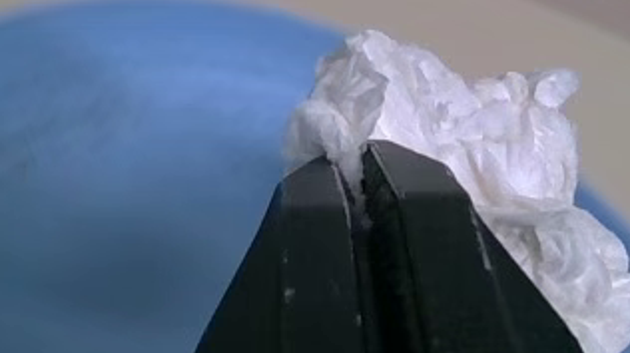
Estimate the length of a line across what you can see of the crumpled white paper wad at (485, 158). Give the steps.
Physical size: about 5.2 cm
Edge pixels: (336, 54), (629, 258)
Size in the image = sqrt((629 - 336)^2 + (258 - 54)^2) = 357 px
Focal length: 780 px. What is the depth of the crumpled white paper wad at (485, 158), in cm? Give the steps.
Distance from the camera = focal length * physical size / size in the image = 780 * 5.2 / 357 = 11.4 cm
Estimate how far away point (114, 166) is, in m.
0.18
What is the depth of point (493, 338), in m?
0.06
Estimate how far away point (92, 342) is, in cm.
14.8
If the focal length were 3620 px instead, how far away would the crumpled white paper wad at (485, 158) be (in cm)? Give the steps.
Distance from the camera = focal length * physical size / size in the image = 3620 * 5.2 / 357 = 52.7 cm
